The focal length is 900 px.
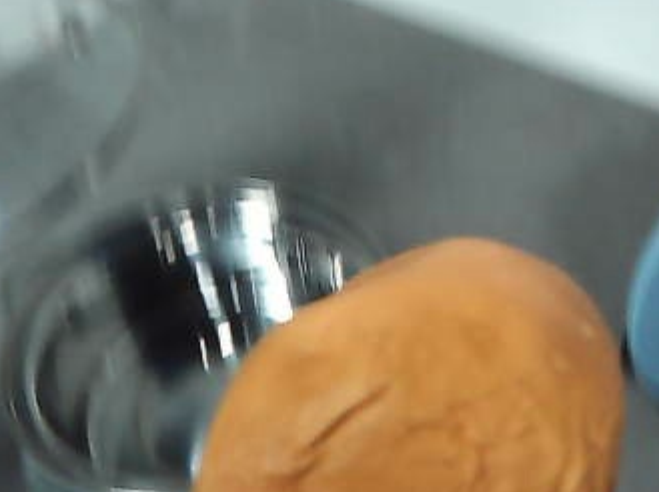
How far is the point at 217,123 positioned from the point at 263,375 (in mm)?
814

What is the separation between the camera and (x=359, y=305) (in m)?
0.091

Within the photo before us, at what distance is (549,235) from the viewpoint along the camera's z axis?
0.742 metres

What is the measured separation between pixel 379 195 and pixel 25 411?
37.3 cm

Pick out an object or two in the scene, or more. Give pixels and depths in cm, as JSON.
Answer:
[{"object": "orange-brown potato", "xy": [403, 487], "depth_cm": 8.4}]

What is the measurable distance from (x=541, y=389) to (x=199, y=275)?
0.560m

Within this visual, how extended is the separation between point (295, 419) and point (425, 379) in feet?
0.043

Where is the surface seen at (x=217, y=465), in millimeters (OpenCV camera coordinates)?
(-11, 21, 88)

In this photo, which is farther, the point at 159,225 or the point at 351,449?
the point at 159,225

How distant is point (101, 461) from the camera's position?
0.593 meters

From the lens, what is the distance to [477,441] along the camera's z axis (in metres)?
0.085

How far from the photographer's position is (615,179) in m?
0.779

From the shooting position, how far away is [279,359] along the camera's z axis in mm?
90

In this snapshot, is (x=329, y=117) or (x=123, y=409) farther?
(x=329, y=117)

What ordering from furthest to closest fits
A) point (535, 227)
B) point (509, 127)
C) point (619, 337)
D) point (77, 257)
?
1. point (509, 127)
2. point (535, 227)
3. point (619, 337)
4. point (77, 257)

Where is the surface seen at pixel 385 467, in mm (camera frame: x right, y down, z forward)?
(5, 21, 84)

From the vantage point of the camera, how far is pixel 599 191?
77.1 cm

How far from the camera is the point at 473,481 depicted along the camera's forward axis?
0.084m
